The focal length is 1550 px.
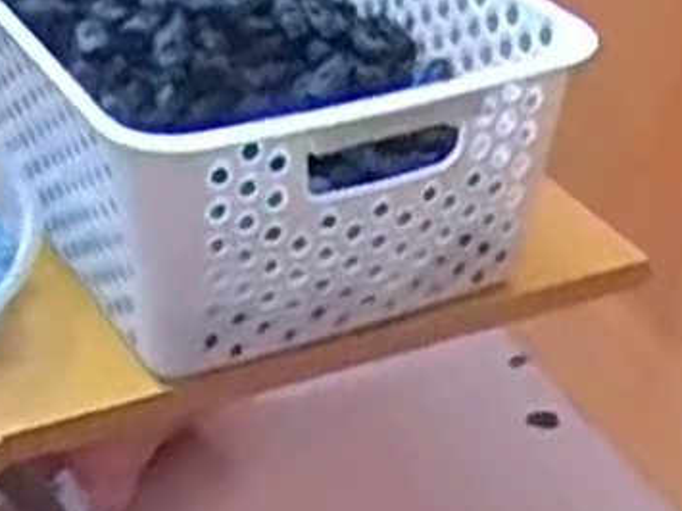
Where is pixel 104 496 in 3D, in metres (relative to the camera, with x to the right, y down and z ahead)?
(-0.187, 0.191, 1.220)

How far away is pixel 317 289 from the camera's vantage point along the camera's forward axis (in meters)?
0.580

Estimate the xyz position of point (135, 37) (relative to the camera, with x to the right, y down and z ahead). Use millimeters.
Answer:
(-87, -92, 659)

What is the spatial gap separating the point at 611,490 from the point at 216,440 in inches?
14.45

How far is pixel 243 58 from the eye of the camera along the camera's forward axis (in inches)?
25.62

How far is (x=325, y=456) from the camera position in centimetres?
135.2

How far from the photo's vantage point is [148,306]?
0.569 meters

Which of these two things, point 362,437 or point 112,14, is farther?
point 362,437

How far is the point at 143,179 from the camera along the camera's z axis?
0.531 meters

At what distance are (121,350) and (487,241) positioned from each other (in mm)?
153

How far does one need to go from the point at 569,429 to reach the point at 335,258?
0.848m

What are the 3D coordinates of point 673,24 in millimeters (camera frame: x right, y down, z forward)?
(253, -176, 1187)

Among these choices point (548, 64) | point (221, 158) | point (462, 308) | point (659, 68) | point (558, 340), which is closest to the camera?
point (221, 158)

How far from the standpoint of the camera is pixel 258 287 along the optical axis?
567 mm

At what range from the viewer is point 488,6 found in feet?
2.114

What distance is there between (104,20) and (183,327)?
0.536 feet

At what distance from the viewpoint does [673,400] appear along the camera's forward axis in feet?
4.451

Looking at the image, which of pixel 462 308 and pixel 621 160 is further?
pixel 621 160

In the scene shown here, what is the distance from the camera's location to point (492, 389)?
1.369m

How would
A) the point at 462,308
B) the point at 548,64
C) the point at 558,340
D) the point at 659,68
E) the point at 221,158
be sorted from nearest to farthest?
the point at 221,158 → the point at 548,64 → the point at 462,308 → the point at 659,68 → the point at 558,340

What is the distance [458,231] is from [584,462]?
2.714ft

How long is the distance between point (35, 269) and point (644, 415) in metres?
0.864

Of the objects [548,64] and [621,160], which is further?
[621,160]
